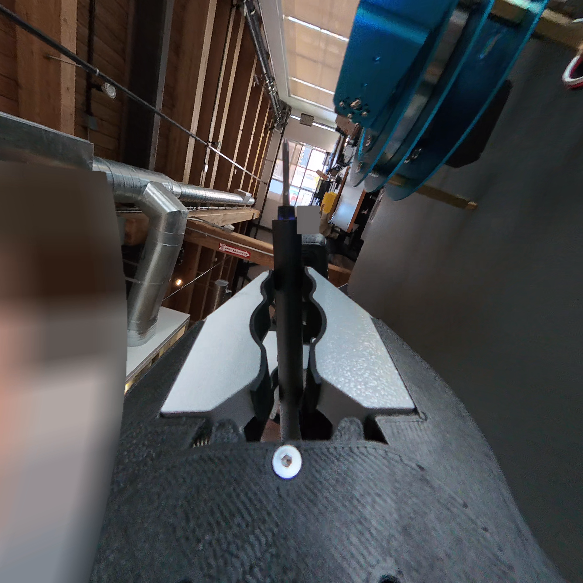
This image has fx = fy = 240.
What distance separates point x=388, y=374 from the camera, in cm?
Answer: Approximately 7 cm.
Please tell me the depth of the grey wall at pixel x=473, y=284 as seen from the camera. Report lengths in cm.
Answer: Approximately 13 cm.
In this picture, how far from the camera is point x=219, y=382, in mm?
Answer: Approximately 71 mm.
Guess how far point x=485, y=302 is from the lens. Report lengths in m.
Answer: Approximately 0.12 m.
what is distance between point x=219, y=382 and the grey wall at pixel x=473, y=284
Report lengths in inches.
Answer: Approximately 6 in.
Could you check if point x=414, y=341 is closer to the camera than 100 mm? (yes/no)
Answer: No.
